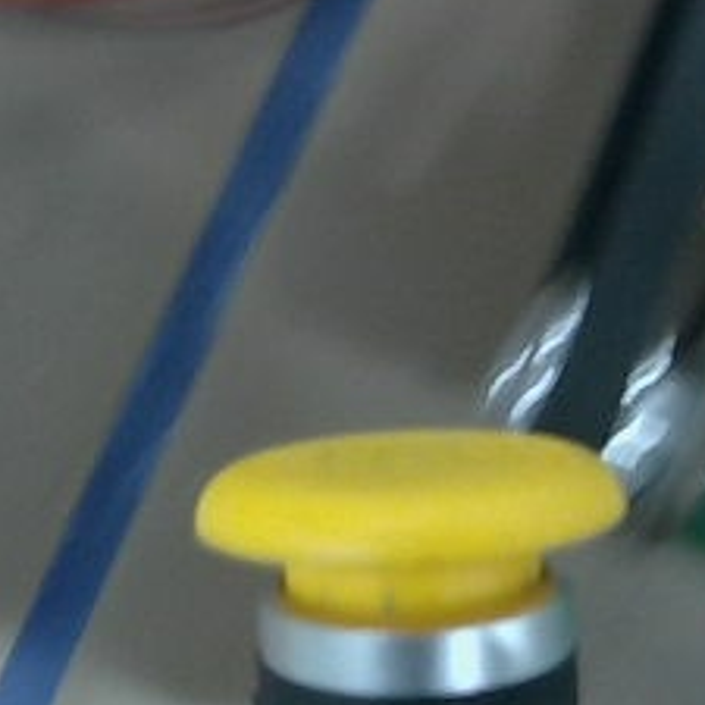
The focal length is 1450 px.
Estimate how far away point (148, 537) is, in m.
0.252
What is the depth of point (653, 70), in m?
0.208
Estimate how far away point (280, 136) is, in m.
0.254
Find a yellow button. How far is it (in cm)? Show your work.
Location: (408, 524)
Opposite edges: (198, 529), (606, 529)
Size in pixels = 606 - 198 = 408 px
Physical size ≈ 3.7 cm
Distance from the camera = focal length · physical size / size in pixels = 1450 · 3.7 / 408 = 13.1 cm
